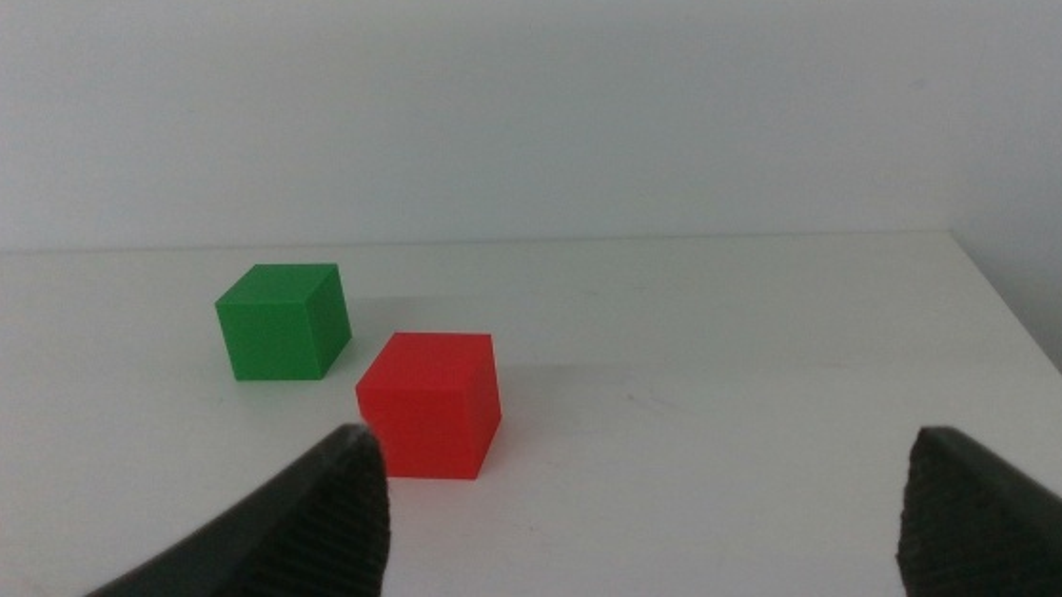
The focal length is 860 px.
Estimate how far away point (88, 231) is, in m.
0.68
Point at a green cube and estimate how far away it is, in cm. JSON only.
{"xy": [284, 318], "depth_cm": 47.5}
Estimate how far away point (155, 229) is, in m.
0.67
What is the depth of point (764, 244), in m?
0.63
